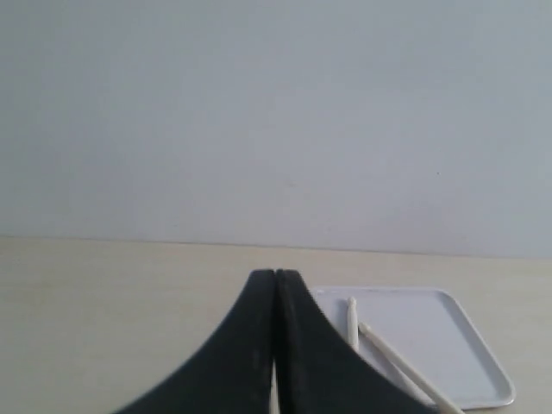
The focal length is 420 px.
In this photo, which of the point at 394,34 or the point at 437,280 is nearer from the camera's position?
the point at 394,34

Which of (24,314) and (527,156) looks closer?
(24,314)

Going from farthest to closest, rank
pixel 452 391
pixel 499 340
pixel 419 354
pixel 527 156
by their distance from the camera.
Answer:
pixel 527 156, pixel 499 340, pixel 419 354, pixel 452 391

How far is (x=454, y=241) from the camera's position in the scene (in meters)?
0.77

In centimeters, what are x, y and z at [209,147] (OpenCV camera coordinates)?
(-9.5, -5.8, 62.0)

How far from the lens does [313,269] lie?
696 mm

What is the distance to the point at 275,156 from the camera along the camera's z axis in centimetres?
63.8

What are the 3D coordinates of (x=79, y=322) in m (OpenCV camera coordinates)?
(-0.249, 0.172, 0.548)

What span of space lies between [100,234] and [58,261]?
0.07m

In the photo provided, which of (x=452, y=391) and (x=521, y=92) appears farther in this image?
(x=521, y=92)

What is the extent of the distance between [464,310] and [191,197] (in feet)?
1.50

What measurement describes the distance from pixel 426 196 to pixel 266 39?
0.37 metres

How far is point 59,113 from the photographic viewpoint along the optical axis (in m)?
0.57

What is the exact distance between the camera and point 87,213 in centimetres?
66.0

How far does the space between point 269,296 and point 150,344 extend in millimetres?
492

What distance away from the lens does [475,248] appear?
78.2cm

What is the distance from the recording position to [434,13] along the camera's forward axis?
54.6 cm

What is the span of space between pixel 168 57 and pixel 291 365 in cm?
52.9

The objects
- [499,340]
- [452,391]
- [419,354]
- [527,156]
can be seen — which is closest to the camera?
[452,391]

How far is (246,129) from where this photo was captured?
24.00 inches

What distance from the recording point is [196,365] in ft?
0.23

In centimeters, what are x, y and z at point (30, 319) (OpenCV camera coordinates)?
(-30.7, 16.6, 54.0)

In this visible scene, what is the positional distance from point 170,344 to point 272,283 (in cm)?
48.4
